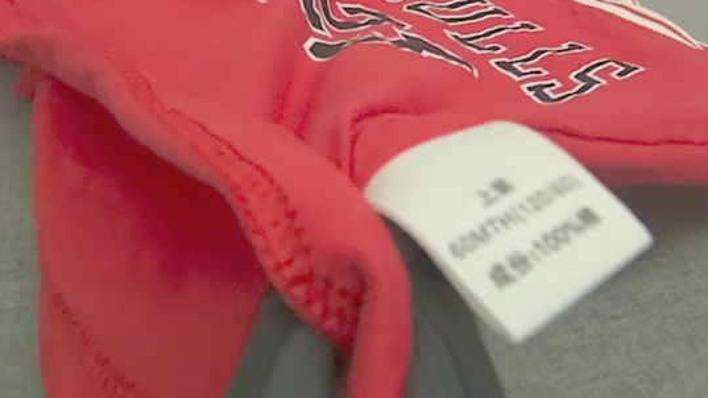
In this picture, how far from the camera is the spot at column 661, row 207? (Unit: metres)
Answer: 0.247 metres
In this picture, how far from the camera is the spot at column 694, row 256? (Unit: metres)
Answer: 0.233 metres
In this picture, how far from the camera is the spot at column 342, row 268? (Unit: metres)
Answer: 0.074 metres
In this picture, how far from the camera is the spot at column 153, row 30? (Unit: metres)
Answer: 0.195 metres
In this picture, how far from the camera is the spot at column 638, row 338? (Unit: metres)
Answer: 0.201 metres
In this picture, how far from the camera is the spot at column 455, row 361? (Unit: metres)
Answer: 0.069 metres
